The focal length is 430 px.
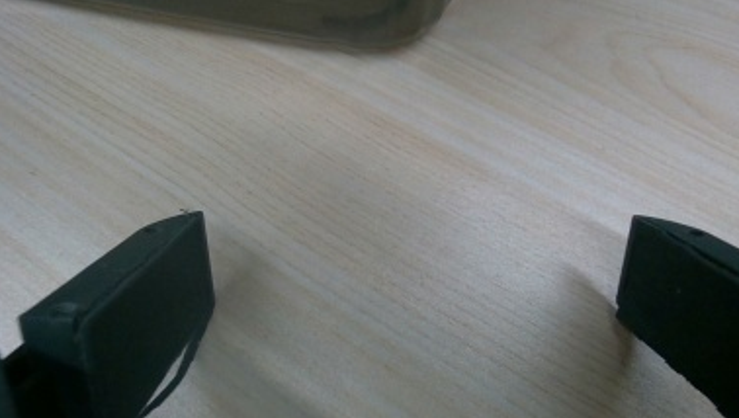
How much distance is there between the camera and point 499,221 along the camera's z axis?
10.8cm

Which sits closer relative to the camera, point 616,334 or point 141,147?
point 616,334

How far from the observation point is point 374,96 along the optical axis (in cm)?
12.5

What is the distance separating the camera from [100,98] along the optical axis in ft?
0.405

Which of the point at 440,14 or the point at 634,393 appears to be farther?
the point at 440,14

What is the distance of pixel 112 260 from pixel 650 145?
0.134m

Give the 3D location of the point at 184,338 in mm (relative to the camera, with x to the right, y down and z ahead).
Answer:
(-33, 23, 77)

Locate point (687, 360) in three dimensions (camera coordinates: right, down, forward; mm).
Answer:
(54, 26, 72)

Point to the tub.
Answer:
[354, 14]

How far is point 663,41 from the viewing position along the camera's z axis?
138 millimetres

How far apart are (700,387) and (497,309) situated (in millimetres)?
39

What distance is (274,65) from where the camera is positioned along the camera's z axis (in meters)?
0.130

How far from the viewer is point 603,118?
0.123 metres

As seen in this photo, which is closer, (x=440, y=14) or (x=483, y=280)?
(x=483, y=280)

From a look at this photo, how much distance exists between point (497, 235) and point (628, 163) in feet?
0.151

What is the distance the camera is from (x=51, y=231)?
10.5 cm

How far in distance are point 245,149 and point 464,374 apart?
79 millimetres

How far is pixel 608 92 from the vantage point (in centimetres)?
12.8
